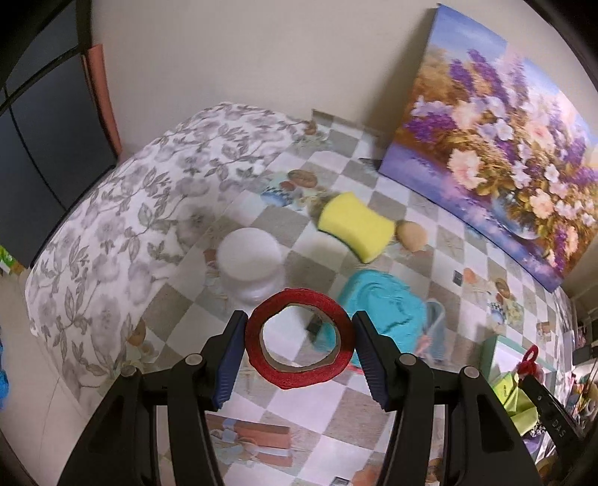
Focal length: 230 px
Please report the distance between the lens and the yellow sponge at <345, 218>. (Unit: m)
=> Approximately 0.296 meters.
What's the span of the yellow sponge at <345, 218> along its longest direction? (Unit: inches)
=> Around 3.8 inches, longest side.
